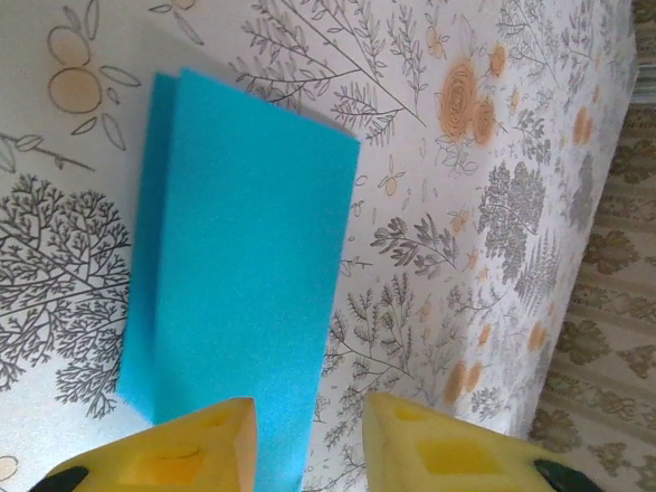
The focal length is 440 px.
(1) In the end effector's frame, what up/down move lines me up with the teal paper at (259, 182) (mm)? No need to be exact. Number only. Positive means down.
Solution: -30
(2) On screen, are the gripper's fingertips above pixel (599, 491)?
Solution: yes
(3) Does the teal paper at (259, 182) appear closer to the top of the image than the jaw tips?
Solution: yes
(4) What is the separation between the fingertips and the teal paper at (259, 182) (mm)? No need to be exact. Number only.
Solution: 81
